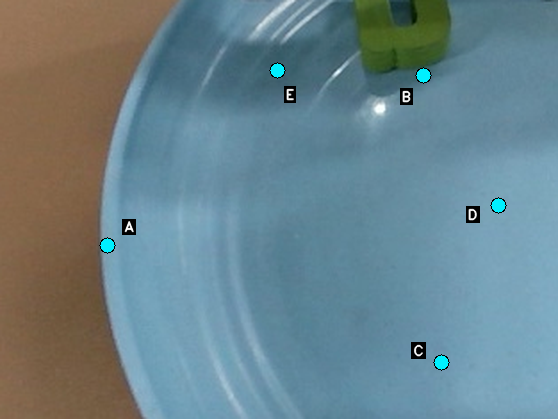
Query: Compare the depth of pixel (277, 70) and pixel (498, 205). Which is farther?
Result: Pixel (277, 70)
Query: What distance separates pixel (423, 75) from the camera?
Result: 16 centimetres
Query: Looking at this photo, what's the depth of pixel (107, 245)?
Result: 13 centimetres
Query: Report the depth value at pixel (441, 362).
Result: 13 centimetres
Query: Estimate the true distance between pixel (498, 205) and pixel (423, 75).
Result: 4 centimetres
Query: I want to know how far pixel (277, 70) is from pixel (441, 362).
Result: 8 centimetres
